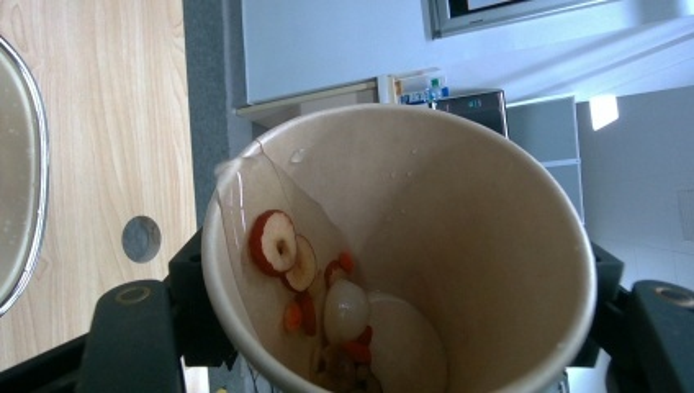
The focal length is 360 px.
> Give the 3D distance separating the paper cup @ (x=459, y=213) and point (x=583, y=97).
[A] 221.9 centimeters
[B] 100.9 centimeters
A
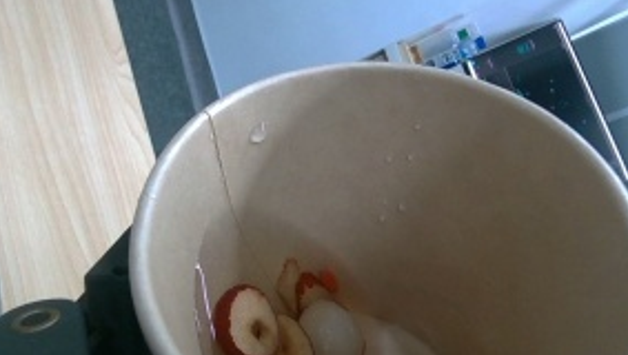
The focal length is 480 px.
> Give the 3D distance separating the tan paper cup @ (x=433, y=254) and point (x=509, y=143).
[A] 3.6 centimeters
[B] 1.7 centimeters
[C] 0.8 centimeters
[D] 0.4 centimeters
A
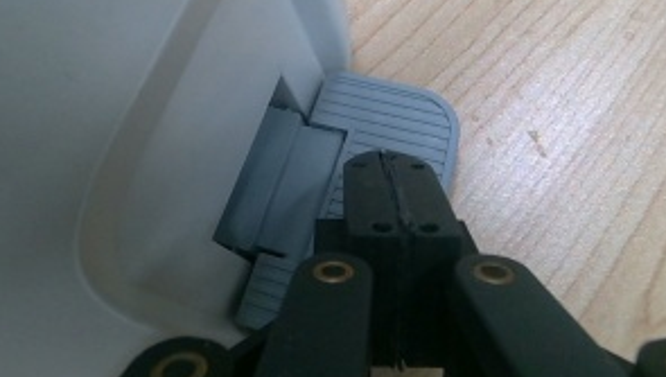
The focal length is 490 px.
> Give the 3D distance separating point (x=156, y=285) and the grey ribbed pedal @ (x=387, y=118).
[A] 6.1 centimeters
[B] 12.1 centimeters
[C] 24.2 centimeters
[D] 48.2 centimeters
A
